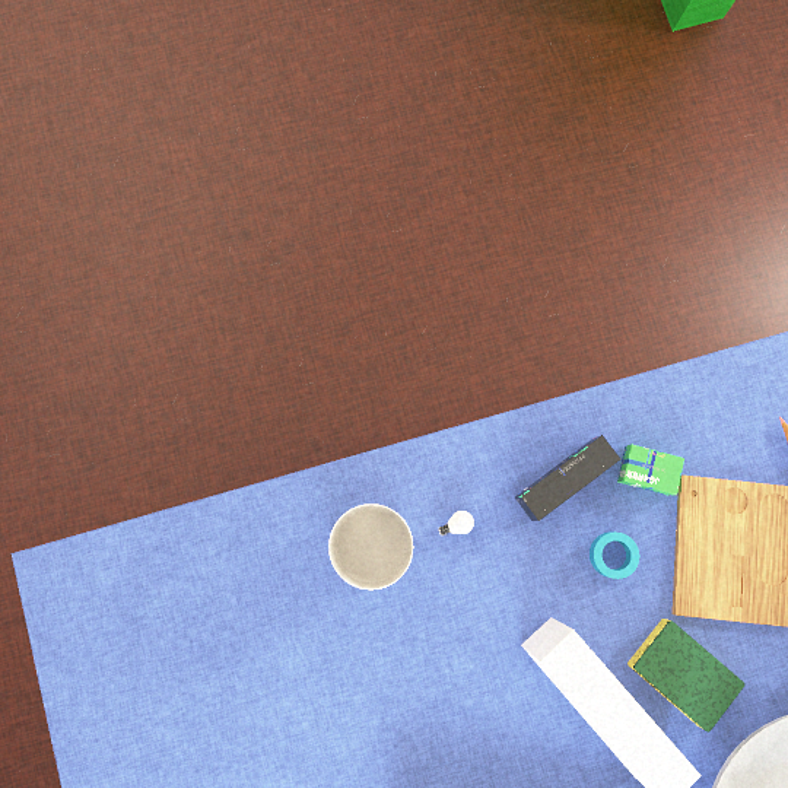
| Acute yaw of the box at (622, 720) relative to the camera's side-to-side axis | 49° |
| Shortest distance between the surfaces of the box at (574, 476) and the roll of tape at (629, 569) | 5.6cm |
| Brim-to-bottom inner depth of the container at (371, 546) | 8.3cm |
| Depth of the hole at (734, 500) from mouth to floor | 0.4cm |
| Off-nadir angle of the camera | 9° |
